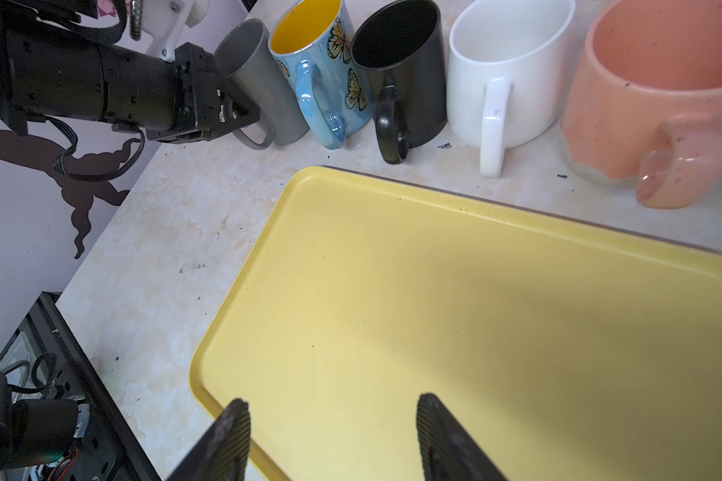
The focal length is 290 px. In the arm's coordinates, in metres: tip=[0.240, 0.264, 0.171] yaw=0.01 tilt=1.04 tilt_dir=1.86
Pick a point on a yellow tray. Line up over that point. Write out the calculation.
Yellow tray: at (467, 291)
Going straight down, the gripper lands at: (416, 415)
Gap right in the image: about 0.054 m
Gap up in the image: about 0.081 m
Image right, in the arm's axes = (cos(yaw), sin(yaw)) = (cos(0.01), sin(0.01)) = (1.000, 0.010)
Image up, in the arm's axes = (-sin(yaw), cos(yaw)) = (-0.010, 1.000)
Move = gap right * image right + gap up * image up = 0.054 * (1.000, 0.010) + 0.081 * (-0.010, 1.000) = (0.053, 0.082) m
Goal = tip + move = (0.240, 0.264) + (0.053, 0.082) = (0.293, 0.346) m
Distance to move = sqrt(0.053^2 + 0.082^2) = 0.098 m
Lined up already (within 0.02 m)? 0.098 >= 0.02, so no
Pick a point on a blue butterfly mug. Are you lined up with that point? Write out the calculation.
Blue butterfly mug: at (323, 76)
Going straight down, the gripper lands at: (416, 415)
Gap right in the image: about -0.031 m
Gap up in the image: about 0.276 m
Image right, in the arm's axes = (cos(yaw), sin(yaw)) = (cos(0.01), sin(0.01)) = (1.000, 0.010)
Image up, in the arm's axes = (-sin(yaw), cos(yaw)) = (-0.010, 1.000)
Move = gap right * image right + gap up * image up = -0.031 * (1.000, 0.010) + 0.276 * (-0.010, 1.000) = (-0.034, 0.276) m
Goal = tip + move = (0.240, 0.264) + (-0.034, 0.276) = (0.206, 0.540) m
Distance to move = sqrt((-0.034)^2 + 0.276^2) = 0.278 m
Lined up (within 0.02 m)? 0.278 >= 0.02, so no
